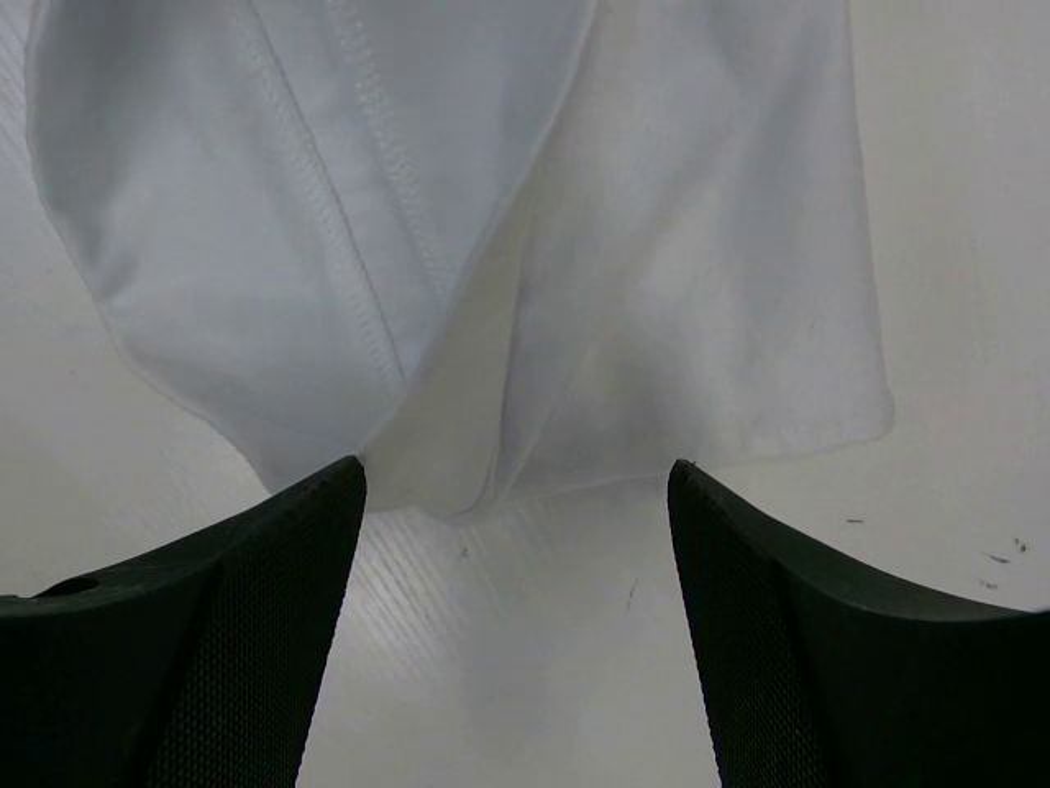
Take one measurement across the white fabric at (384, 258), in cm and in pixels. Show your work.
Real span ≈ 25.3 cm
Edge pixels: (76, 258), (868, 258)
Span in the image = 868 - 76 = 792 px
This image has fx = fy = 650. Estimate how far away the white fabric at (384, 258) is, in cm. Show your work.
Depth = focal length · real span / span in the image = 650 · 25.3 / 792 = 20.8 cm
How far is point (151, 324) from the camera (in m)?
0.197
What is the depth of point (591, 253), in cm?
20.8
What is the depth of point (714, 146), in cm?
20.1
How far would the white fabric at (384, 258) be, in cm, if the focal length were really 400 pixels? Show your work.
Depth = focal length · real span / span in the image = 400 · 25.3 / 792 = 12.8 cm
